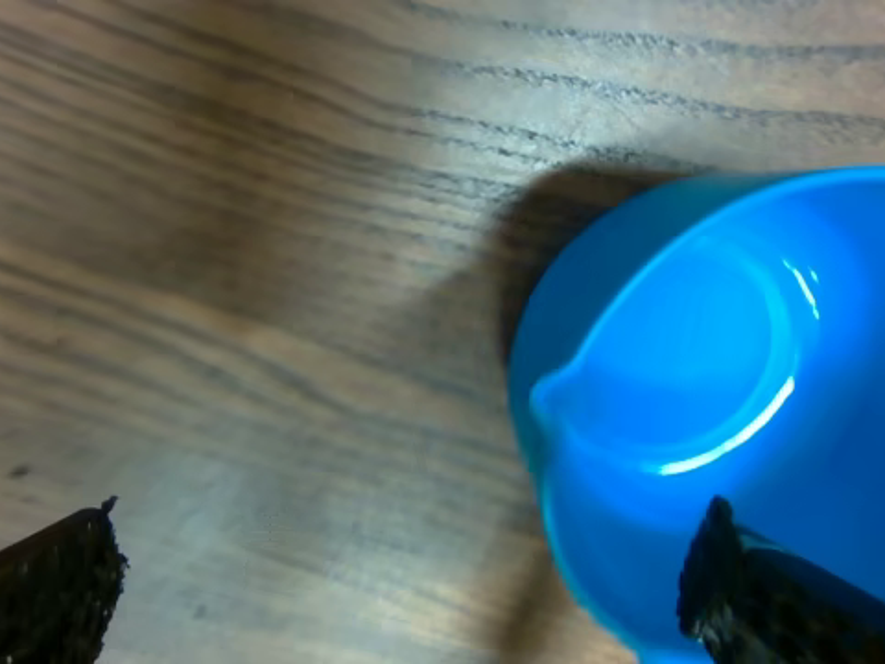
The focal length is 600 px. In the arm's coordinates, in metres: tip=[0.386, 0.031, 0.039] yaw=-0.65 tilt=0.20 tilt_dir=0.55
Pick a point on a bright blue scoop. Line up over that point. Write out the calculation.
Bright blue scoop: pixel (756, 356)
Spot straight below the gripper: (395, 428)
Offset right in the picture ≈ 0.082 m
Offset up in the picture ≈ 0.017 m
Picture right, in the arm's axes = (cos(yaw), sin(yaw)) = (cos(-0.65), sin(-0.65)) = (0.796, -0.605)
Picture up, in the arm's axes = (-sin(yaw), cos(yaw)) = (0.605, 0.796)
Move = offset right × picture right + offset up × picture up = 0.082 × (0.796, -0.605) + 0.017 × (0.605, 0.796) = (0.076, -0.036) m
Goal = tip + move = (0.386, 0.031) + (0.076, -0.036) = (0.462, -0.005) m
Distance to move = √(0.076² + (-0.036)²) = 0.084 m
Lined up to begin with (within 0.02 m)? 0.084 ≥ 0.02, so no
